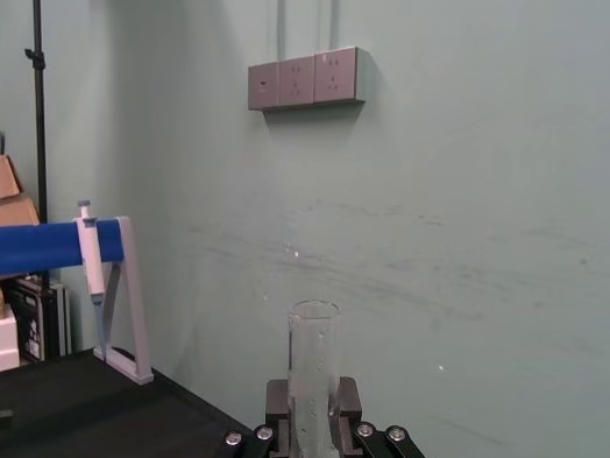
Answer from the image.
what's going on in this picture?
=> a gripper is holding a clear glass tube in front of a pale green wall with sockets on it, with a pipette on a blue and white stand off to the left.
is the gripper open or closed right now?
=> it's closed around a clear glass tube.
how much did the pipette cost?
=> i can't tell the price of the pipette from a photo.
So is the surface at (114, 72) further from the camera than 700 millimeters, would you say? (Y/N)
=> Y
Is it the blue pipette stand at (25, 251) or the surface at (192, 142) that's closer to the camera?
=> the blue pipette stand at (25, 251)
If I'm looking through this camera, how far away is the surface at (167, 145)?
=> 1219 millimeters
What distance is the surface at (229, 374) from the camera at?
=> 1120 millimeters
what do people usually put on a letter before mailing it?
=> a postage stamp
